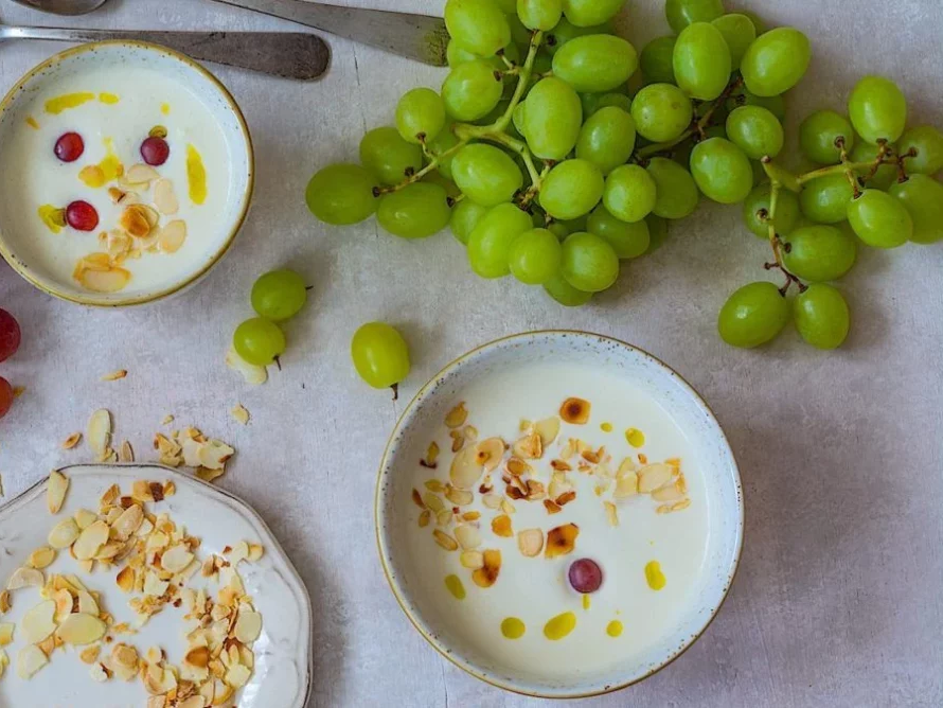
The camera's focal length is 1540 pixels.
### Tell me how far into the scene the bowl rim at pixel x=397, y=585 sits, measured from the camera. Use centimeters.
52.8 cm

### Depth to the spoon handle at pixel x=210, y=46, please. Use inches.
22.7 in

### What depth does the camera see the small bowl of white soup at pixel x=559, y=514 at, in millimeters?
546 mm

